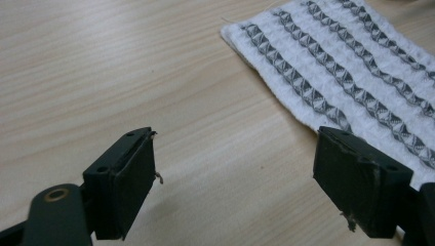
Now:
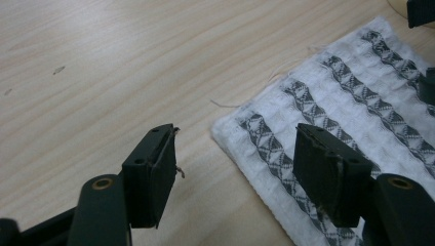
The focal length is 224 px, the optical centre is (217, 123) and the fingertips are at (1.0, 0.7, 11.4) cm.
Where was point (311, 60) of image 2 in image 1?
[294, 2]
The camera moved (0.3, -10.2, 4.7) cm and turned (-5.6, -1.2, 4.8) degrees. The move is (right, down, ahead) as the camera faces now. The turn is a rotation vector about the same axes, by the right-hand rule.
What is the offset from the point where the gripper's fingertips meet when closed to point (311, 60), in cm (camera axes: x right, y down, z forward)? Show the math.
In image 1: (294, 2)
Lens distortion: small
Without the rotation = (294, 2) rotated by (5.6, 1.2, -4.8) degrees = (292, -36)
Parallax in y = -36 - 60 = -96 px
Pixels from centre = -36 - 123 = -159 px
Depth = (focal length × move down - pixels from centre × move ahead) / parallax = (224 × (-10.2) - (-159) × 4.7) / (-96) = (-2284.8 - (-747.3)) / (-96) = -1537.5 / (-96) = 16.0 cm
Right of the camera = (x - centre x) × depth / focal length = (311 - 217) × 16.0 / 224 = 6.7 cm
Down from the camera = (y - centre y) × depth / focal length = (60 - 123) × 16.0 / 224 = -4.5 cm
From the fingertips = (right, down, depth) - fingertips = (6.7, -4.5, 16.0) - (1.0, 0.7, 11.4) = (5.7, -5.2, 4.6) cm
Between the fingers? no
